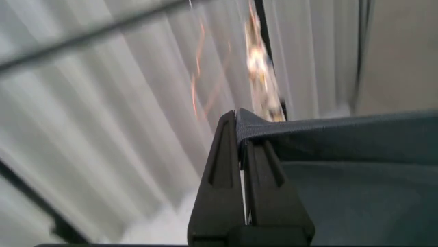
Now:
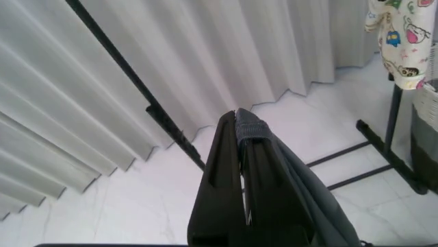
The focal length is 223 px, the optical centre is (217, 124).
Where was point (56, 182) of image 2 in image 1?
out of view
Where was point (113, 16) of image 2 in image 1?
[25, 119]
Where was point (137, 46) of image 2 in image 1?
[52, 146]
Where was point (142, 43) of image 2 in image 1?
[59, 143]
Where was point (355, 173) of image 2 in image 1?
out of view
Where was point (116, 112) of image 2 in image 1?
[15, 223]
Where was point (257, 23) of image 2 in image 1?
[179, 120]
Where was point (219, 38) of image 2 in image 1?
[143, 133]
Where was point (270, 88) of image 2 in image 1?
[198, 174]
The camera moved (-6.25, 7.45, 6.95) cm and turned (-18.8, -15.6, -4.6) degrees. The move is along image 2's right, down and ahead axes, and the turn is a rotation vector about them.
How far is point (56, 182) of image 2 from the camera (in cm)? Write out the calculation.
Same point in image 1: out of view, so can't triangulate
Depth by eye ≈ 168.3 cm
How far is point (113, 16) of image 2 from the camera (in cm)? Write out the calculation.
Same point in image 1: (25, 119)
Lens distortion: small
Without the rotation = (25, 119) rotated by (18.8, 15.6, 4.6) degrees = (108, 38)
Shift in y = 38 - 16 = 22 px
Pixels from centre = 38 - 124 = -86 px
Depth = (focal length · move down - pixels from centre · move ahead) / shift = (223 · 7.45 - (-86) · 6.95) / 22 = (1661.35 - (-597.7)) / 22 = 2259.05 / 22 = 102.7 cm
